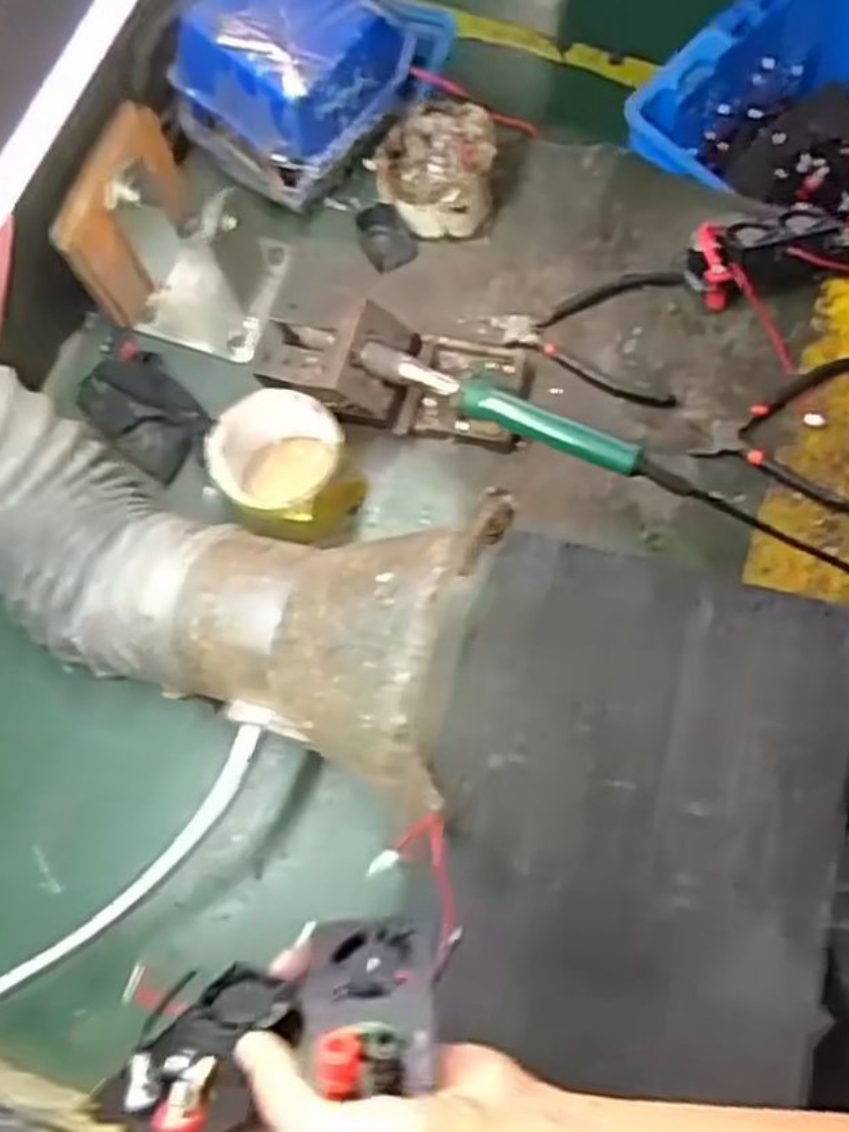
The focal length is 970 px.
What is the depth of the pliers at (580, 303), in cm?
72.1
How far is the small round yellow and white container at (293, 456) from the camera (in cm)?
65.0
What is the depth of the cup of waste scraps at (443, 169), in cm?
73.3
